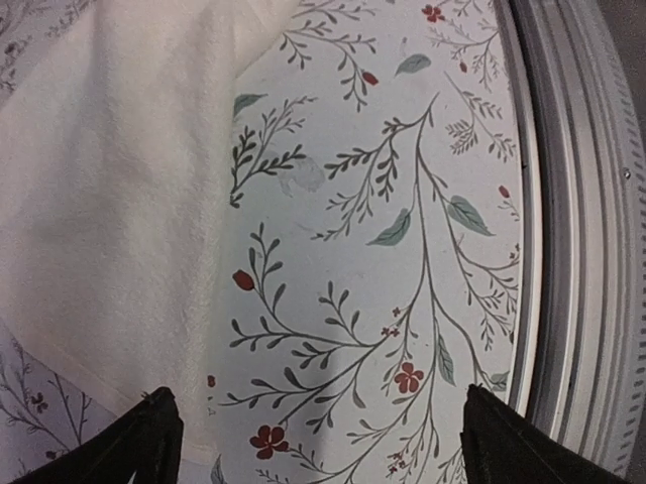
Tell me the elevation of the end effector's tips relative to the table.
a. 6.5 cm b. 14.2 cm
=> a
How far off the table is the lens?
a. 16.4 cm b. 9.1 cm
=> a
